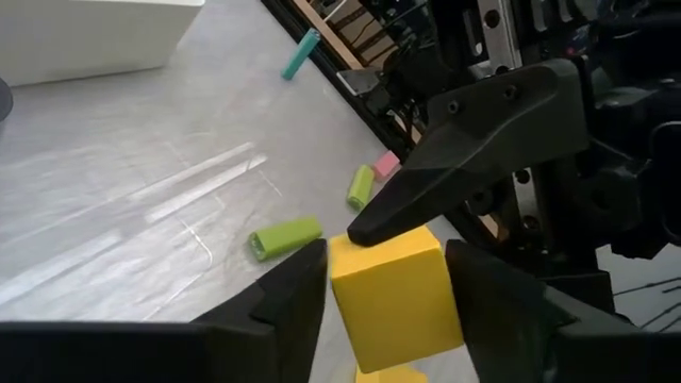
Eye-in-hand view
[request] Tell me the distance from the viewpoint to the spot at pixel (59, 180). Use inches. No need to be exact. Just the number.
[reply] 9
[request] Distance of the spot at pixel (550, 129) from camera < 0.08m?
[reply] no
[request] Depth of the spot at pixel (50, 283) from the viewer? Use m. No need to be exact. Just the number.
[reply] 0.20
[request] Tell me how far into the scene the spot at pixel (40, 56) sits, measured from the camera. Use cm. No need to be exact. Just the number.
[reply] 24
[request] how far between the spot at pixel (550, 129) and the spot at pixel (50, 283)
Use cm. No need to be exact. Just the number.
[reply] 27
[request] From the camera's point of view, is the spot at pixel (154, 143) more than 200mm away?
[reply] yes
